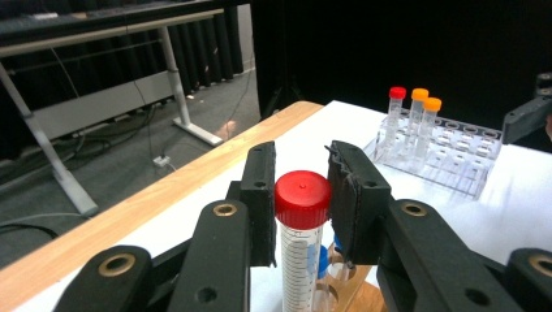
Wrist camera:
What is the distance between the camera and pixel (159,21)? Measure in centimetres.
about 103.8 centimetres

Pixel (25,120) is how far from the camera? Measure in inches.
about 49.3 inches

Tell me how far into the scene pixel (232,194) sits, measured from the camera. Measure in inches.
about 3.4 inches

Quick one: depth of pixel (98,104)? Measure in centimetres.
about 149.5 centimetres

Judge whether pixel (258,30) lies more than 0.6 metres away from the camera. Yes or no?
yes

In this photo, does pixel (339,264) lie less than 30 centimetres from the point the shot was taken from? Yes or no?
yes

